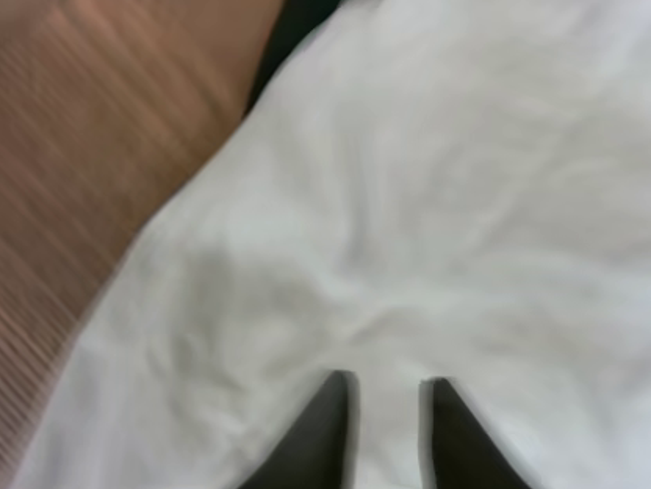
For alignment with the pale cloth located at (x=539, y=198), is a rightward move of the end effector required? Answer: yes
Measured only along the gripper's pointing direction, how far away from the fingertips is the pale cloth located at (x=539, y=198)? No need to be exact. Answer: Roughly 12 centimetres.
